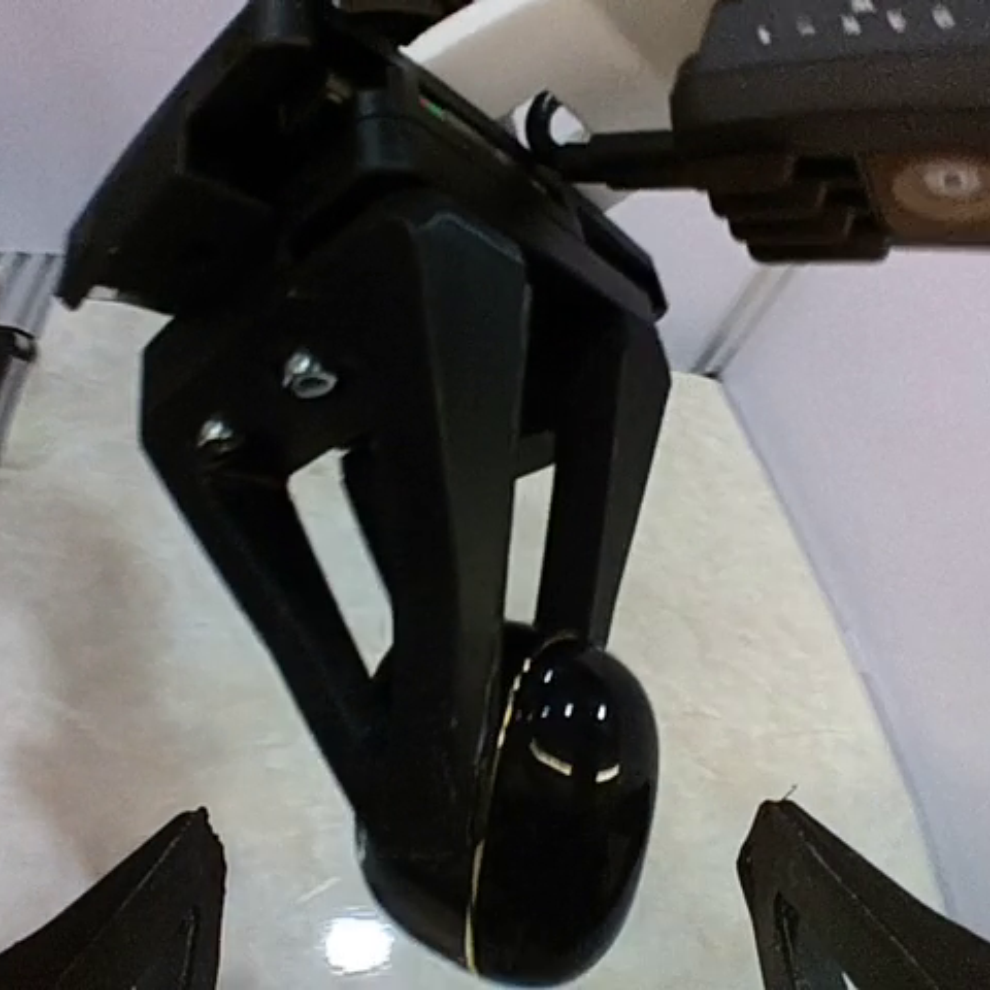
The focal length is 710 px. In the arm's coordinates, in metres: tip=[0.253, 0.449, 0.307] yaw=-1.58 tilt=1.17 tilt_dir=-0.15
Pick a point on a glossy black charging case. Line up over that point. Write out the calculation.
Glossy black charging case: at (562, 828)
Going straight down, the gripper lands at: (485, 854)
Error right in the picture ≈ 0.002 m
Error up in the picture ≈ -0.002 m
Picture right, in the arm's axes = (cos(yaw), sin(yaw)) = (cos(-1.58), sin(-1.58)) = (-0.009, -1.000)
Picture up, in the arm's axes = (-sin(yaw), cos(yaw)) = (1.000, -0.009)
Move = error right × picture right + error up × picture up = 0.002 × (-0.009, -1.000) + (-0.002) × (1.000, -0.009) = (-0.002, -0.002) m
New position = tip + move = (0.253, 0.449) + (-0.002, -0.002) = (0.251, 0.447) m
Length of the move = √((-0.002)² + (-0.002)²) = 0.003 m
Lined up before the move (within 0.02 m)? 0.003 < 0.02, so yes
